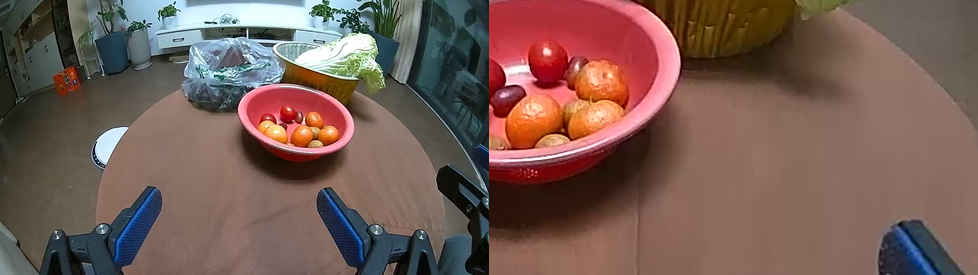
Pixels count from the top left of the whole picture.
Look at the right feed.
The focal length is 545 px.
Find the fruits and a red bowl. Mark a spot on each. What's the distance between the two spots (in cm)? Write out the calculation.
Fruits: at (535, 108), depth ≈ 33.9 cm
Red bowl: at (654, 95), depth ≈ 32.1 cm
Offset in the image plane ≈ 7.6 cm
Depth offset = 33.9 - 32.1 = 1.8 cm
Total distance = √(offset in the image plane² + depth offset²) = √(7.6² + 1.8²) = 7.8 cm
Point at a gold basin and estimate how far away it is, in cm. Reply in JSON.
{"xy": [725, 2], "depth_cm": 41.3}
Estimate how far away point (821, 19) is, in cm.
51.7
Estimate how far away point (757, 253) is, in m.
0.298
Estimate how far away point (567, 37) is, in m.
0.424
